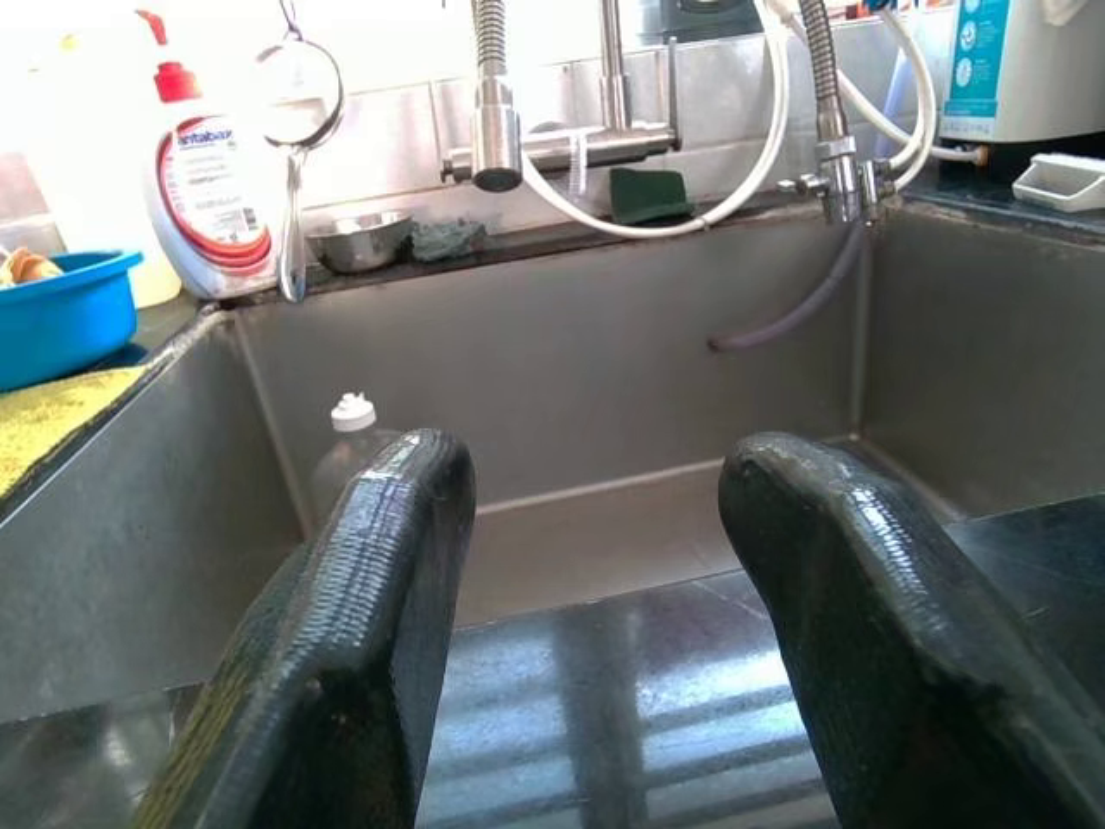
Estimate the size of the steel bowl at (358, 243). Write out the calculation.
Actual span ≈ 7.1 cm
Opposite edges: (313, 250), (409, 236)
Span in pixels = √((409 − 313)² + (250 − 236)²) = 97 px
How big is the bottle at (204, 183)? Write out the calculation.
Actual span ≈ 14.7 cm
Opposite edges: (195, 79), (215, 297)
Span in pixels = √((215 − 195)² + (297 − 79)²) = 219 px
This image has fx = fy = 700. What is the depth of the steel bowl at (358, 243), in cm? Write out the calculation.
Depth = focal length × actual span ÷ span in pixels = 700 × 7.1 ÷ 97 = 51.2 cm
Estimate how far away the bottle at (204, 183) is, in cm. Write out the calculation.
Depth = focal length × actual span ÷ span in pixels = 700 × 14.7 ÷ 219 = 47.0 cm
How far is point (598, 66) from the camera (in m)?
0.527
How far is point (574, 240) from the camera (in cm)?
54.1
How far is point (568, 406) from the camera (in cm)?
58.6
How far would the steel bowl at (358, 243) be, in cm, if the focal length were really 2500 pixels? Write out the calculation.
Depth = focal length × actual span ÷ span in pixels = 2500 × 7.1 ÷ 97 = 183.0 cm
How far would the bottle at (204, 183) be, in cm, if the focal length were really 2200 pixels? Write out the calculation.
Depth = focal length × actual span ÷ span in pixels = 2200 × 14.7 ÷ 219 = 147.7 cm
